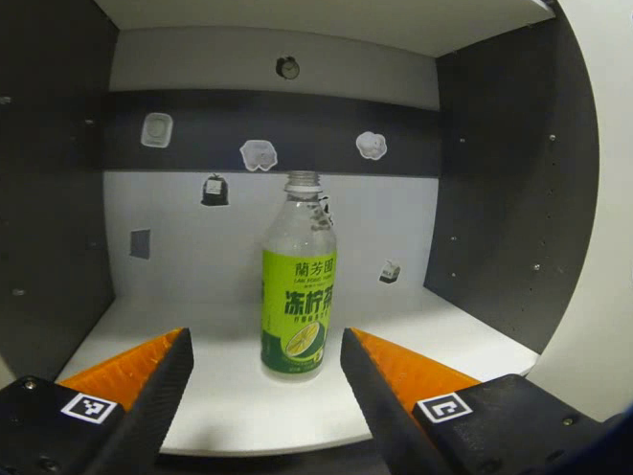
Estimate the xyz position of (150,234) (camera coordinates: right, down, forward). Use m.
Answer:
(-0.204, 0.000, 0.341)

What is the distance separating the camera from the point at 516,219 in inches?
12.24

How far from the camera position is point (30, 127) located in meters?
0.140

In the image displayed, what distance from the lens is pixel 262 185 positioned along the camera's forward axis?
14.60 inches

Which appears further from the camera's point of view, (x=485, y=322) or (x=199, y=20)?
(x=485, y=322)

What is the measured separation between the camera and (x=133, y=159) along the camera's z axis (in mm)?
309

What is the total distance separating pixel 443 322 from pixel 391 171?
0.820 feet

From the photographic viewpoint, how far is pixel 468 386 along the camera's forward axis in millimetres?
94

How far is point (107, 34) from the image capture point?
0.223m

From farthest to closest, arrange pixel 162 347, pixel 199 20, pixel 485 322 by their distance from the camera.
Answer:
pixel 485 322, pixel 199 20, pixel 162 347

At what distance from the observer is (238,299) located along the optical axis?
0.401 meters

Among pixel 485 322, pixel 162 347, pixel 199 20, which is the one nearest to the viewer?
pixel 162 347

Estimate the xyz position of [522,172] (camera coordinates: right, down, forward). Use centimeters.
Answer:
(24.7, -7.4, 29.5)

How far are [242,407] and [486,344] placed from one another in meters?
0.285

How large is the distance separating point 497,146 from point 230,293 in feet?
1.358

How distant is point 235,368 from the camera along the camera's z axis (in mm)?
269

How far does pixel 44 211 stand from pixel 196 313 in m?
0.235

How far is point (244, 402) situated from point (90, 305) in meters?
0.211

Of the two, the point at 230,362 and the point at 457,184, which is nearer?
the point at 230,362

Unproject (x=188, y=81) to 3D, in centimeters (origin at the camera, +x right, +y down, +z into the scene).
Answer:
(-15.3, -21.6, 30.7)

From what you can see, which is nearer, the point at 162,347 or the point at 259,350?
the point at 162,347

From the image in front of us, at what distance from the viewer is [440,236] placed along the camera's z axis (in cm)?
46.5

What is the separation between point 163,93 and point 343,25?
0.258 metres
